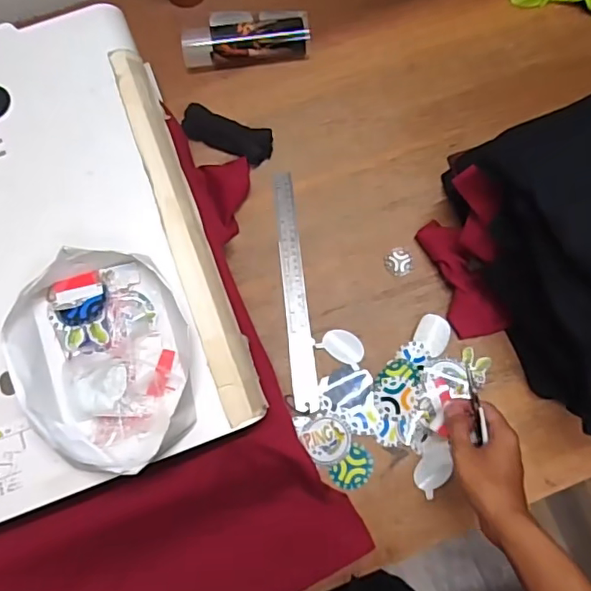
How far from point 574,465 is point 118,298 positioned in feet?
1.868

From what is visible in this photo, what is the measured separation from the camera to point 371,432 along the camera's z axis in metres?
0.665

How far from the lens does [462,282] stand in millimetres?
675

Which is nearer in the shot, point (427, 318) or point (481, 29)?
point (427, 318)

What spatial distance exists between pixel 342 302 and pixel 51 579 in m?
0.463

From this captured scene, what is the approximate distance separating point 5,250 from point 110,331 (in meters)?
0.161

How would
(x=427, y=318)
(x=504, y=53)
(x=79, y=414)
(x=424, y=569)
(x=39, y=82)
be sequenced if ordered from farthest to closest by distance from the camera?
(x=424, y=569), (x=504, y=53), (x=427, y=318), (x=39, y=82), (x=79, y=414)

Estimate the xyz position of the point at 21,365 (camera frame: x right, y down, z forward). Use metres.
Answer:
(-0.247, 0.063, 0.483)

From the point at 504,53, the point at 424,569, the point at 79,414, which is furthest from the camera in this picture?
the point at 424,569

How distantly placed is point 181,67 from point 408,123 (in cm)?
34.6

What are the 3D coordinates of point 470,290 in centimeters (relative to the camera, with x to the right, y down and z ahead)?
(21.9, -0.7, 67.0)

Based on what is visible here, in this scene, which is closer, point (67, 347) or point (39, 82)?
point (67, 347)

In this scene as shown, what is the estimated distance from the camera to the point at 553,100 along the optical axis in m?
0.770

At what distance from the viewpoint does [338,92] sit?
778 millimetres

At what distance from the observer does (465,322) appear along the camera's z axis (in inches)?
26.79

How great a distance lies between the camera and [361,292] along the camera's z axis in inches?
27.91

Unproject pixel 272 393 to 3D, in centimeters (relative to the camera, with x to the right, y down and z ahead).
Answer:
(-2.5, 11.0, 60.6)

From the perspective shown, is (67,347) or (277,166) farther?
(277,166)

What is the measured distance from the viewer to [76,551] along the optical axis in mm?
593

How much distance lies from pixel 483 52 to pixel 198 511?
2.435ft

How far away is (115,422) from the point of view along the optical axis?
20.01 inches

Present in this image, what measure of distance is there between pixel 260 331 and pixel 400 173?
29.1 cm

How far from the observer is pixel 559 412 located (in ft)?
2.219
